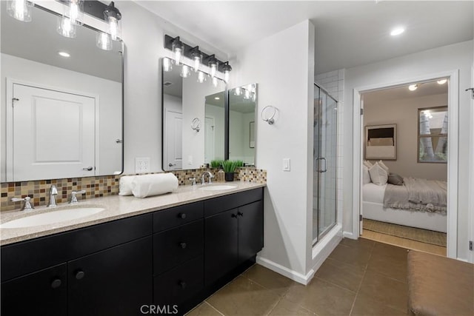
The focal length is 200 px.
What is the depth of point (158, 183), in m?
1.489
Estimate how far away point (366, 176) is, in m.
4.090
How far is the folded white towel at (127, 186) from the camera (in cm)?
151.2
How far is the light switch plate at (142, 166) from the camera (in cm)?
170.3
